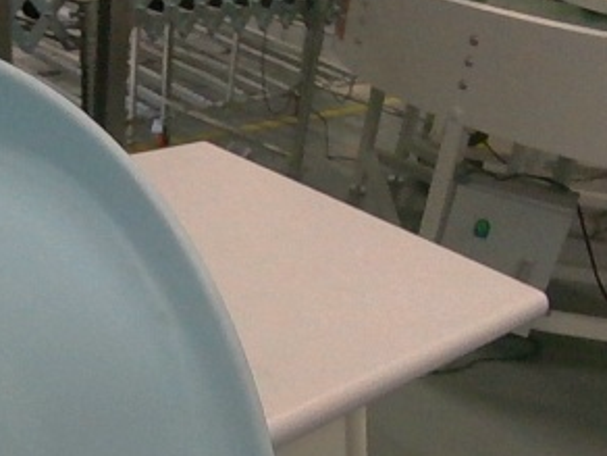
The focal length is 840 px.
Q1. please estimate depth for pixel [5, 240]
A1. Roughly 0.127 metres.

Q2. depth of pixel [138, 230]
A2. Roughly 0.115 metres.

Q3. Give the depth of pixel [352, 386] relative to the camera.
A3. Roughly 0.638 metres.

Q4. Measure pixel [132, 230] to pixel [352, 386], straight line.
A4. Roughly 0.538 metres.

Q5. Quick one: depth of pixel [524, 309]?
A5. Roughly 0.802 metres.

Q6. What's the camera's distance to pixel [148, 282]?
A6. Roughly 0.113 metres.

